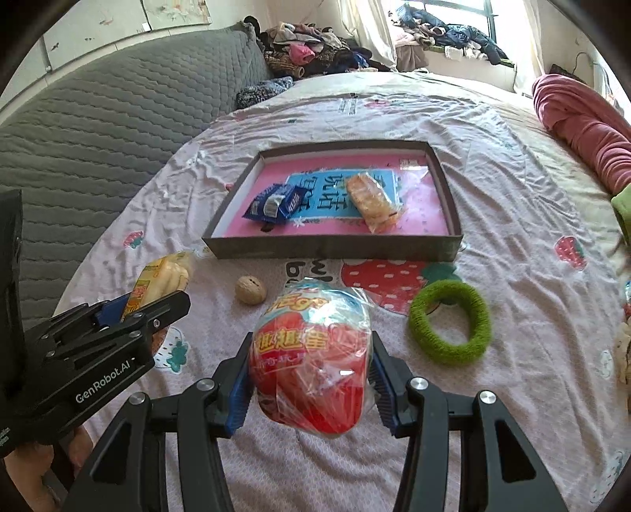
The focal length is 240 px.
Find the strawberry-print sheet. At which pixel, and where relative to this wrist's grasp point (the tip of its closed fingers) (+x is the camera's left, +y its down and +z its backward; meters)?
[512, 196], offset (-0.299, -0.155, -0.128)

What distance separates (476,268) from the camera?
0.213 m

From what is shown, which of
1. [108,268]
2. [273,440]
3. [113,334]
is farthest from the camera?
[108,268]

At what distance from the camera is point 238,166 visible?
454 millimetres

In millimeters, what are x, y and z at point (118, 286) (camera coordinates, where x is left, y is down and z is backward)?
(333, 18, -316)

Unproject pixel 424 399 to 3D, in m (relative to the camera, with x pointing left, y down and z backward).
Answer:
(-0.036, 0.040, -0.064)

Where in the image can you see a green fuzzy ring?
(450, 321)

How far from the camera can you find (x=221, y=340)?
22.8cm

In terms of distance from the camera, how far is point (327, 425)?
6.8 cm

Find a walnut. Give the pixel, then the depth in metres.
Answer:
[250,290], 0.244 metres

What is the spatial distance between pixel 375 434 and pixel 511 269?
0.215m

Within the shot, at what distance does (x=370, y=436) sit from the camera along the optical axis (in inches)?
5.72

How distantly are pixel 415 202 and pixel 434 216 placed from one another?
0.117ft

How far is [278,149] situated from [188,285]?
0.951ft

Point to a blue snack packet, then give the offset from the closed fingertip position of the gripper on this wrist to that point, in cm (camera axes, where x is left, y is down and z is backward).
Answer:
(273, 205), offset (5.2, -12.7, -17.1)

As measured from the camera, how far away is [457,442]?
12.3 centimetres

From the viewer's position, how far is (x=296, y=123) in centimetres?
52.7

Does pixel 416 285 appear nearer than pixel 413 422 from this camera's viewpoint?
No

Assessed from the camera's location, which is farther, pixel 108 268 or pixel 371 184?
pixel 108 268

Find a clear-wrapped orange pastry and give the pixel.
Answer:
(370, 199)

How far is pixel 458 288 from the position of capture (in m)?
0.188

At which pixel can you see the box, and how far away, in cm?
(331, 247), 25.7 cm

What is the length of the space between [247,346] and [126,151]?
2.721ft
